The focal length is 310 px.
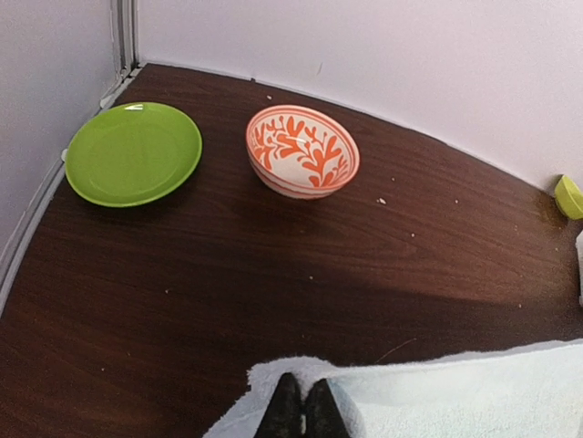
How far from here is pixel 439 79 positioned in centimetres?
41.3

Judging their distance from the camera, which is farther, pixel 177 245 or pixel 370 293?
pixel 370 293

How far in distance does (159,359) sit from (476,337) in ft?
1.073

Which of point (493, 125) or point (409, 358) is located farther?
point (493, 125)

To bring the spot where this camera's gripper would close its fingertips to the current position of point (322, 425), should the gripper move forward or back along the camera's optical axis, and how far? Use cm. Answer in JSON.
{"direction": "back", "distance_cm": 3.0}

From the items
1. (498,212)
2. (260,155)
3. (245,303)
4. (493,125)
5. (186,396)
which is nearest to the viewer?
(186,396)

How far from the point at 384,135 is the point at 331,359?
333 mm

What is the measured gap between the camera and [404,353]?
0.870 feet

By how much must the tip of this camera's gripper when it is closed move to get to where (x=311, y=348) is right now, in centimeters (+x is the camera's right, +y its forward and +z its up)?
(0.9, 15.5, -4.9)

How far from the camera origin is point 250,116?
1.239 ft

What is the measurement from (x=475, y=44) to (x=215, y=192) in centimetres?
42.7

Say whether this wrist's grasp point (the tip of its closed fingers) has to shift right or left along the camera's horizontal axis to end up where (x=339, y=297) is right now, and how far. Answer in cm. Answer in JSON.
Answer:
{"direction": "right", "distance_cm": 3.6}

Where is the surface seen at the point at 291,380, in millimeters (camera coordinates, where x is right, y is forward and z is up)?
(-2, 84, -46)

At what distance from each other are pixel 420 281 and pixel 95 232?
33.5 centimetres

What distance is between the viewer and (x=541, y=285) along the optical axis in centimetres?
37.9

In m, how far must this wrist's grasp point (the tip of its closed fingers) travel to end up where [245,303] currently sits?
0.167

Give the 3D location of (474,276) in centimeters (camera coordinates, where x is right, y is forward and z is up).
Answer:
(22.2, 34.4, -6.1)

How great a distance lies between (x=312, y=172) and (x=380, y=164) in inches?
4.61

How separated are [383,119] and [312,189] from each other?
28.9cm

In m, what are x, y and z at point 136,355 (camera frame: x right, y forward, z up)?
(-0.128, 0.203, -0.099)

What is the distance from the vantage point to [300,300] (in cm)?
26.8

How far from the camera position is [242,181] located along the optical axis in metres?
0.319

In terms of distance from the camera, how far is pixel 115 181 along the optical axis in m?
0.267

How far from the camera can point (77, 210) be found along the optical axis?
24.6cm

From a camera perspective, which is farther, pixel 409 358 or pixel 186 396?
pixel 409 358

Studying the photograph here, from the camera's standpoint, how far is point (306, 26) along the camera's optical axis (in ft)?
1.211

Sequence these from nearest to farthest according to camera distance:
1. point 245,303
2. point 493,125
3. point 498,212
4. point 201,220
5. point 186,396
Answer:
point 186,396 < point 245,303 < point 201,220 < point 498,212 < point 493,125
